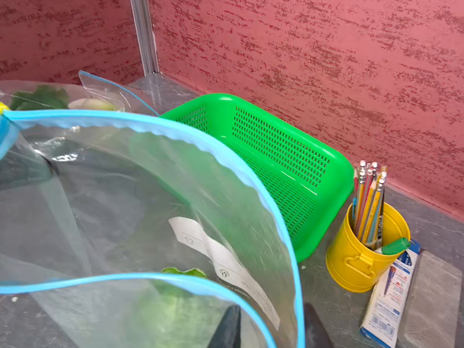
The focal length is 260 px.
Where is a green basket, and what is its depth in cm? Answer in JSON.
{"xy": [305, 172], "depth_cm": 56.0}
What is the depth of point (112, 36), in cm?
72.1
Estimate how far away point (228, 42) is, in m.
0.668
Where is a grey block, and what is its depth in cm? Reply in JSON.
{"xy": [430, 312], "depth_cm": 39.0}
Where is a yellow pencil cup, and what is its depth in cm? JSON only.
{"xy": [357, 267], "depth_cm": 38.7}
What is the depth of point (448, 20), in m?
0.424
